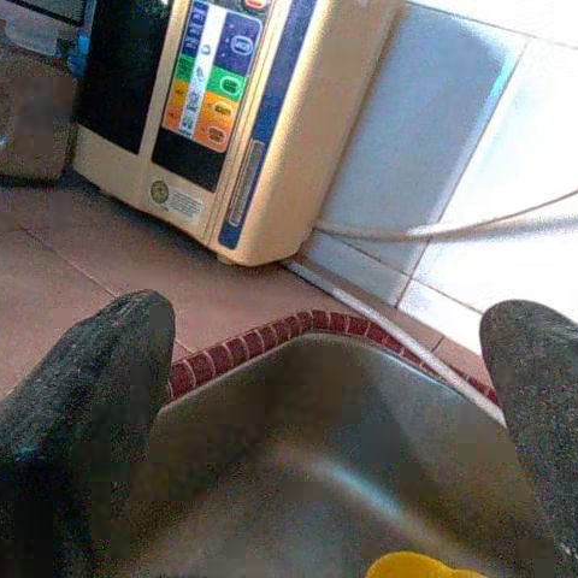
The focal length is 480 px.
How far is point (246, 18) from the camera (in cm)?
35.2
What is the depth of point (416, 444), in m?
0.409
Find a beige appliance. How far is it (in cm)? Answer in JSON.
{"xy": [220, 105], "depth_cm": 37.2}
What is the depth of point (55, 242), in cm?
36.4
